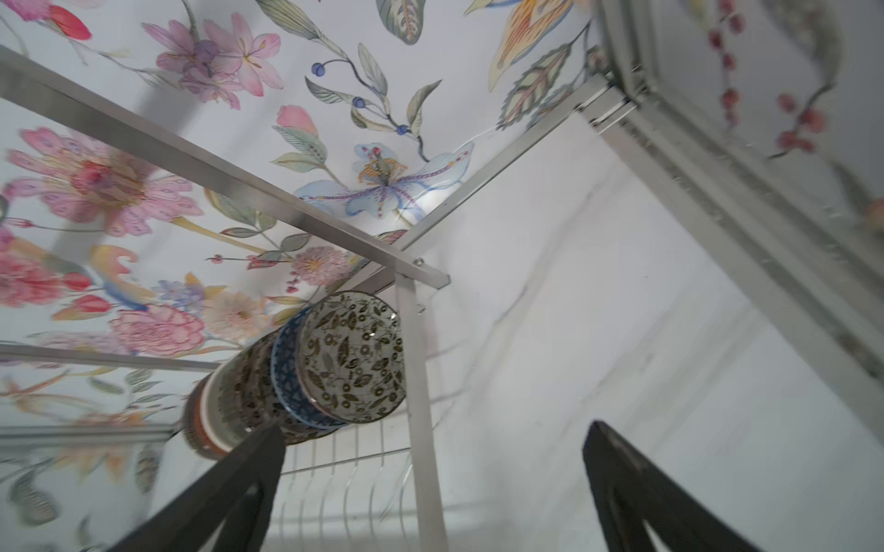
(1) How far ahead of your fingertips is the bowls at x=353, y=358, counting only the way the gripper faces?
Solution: Something like 184 mm.
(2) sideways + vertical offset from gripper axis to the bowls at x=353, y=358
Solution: Go 77 mm left and 142 mm down.
